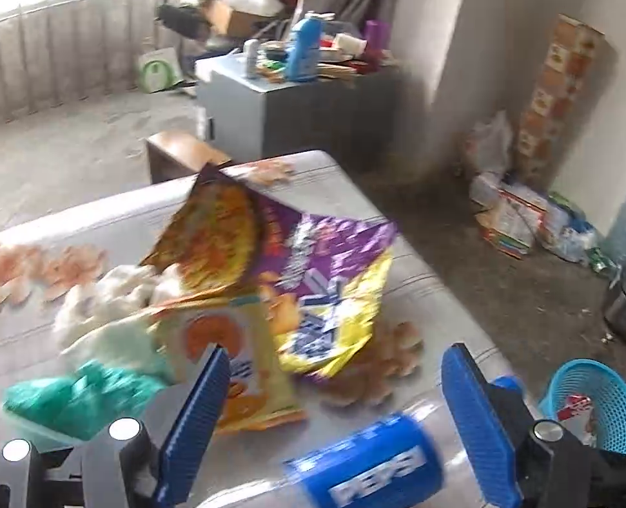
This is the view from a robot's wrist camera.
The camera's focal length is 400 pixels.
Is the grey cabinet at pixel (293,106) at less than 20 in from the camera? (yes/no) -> no
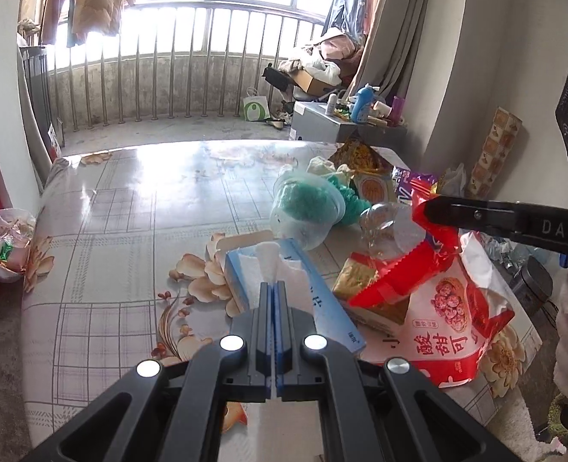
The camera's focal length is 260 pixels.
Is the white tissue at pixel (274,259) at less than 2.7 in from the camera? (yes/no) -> no
